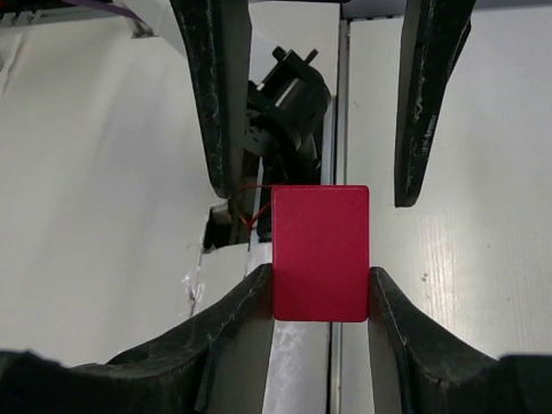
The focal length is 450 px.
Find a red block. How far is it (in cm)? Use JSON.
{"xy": [320, 221], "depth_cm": 13.7}
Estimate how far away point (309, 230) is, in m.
0.137
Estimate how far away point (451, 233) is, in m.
0.482
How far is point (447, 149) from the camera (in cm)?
53.0
